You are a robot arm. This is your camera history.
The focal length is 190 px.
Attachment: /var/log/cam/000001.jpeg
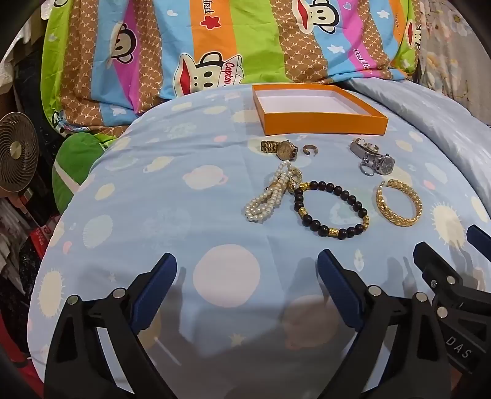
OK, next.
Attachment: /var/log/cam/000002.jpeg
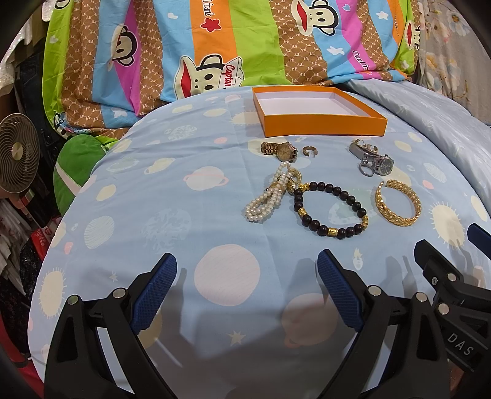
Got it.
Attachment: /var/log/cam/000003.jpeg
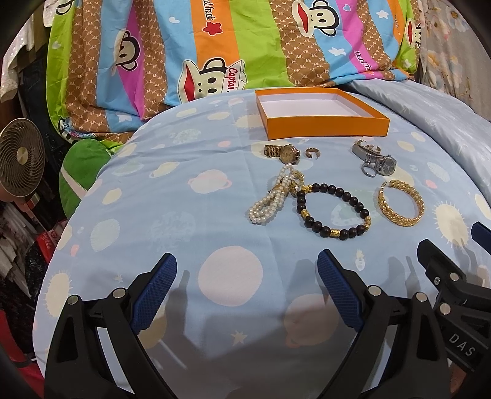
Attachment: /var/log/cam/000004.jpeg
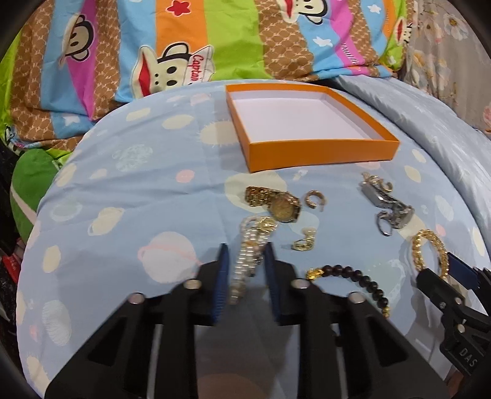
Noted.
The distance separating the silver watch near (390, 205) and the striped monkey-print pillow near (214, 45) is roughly 50cm.
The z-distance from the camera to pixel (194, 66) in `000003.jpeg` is 45cm.
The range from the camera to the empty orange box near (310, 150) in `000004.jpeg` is 17cm.
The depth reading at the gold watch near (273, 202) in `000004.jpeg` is 15cm.
